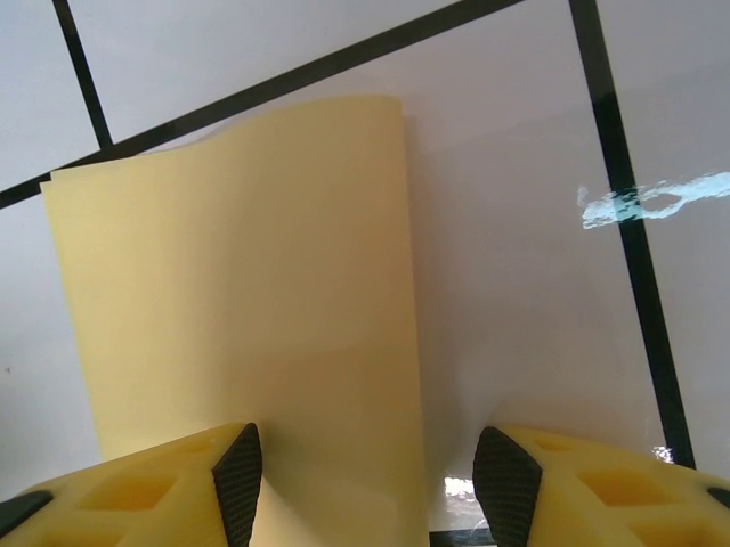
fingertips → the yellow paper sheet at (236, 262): 48 mm.
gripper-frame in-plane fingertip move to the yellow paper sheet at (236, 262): Left 30 mm; up 32 mm.
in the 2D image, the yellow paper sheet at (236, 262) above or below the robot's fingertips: Above.
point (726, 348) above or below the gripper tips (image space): Above.
